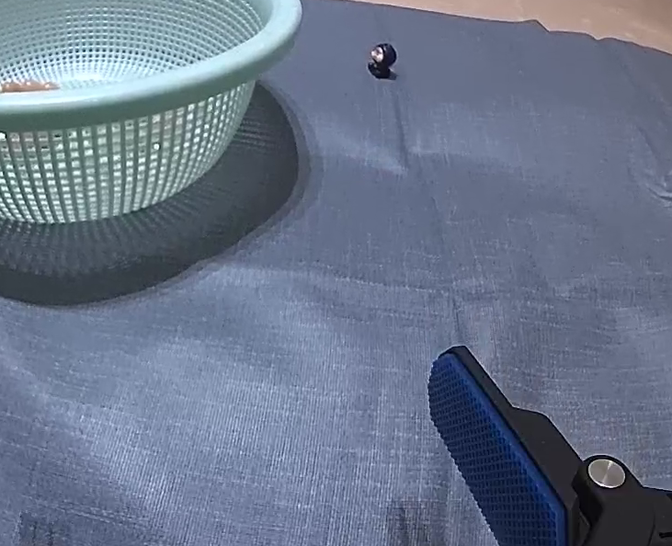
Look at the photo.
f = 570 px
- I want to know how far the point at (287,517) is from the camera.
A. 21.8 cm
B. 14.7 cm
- B
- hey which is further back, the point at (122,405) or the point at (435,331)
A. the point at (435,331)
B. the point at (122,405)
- A
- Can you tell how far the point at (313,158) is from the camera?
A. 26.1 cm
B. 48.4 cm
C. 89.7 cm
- A
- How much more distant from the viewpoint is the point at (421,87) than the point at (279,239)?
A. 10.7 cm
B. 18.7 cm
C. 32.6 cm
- A
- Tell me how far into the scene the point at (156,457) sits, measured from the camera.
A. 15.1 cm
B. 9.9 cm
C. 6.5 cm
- A
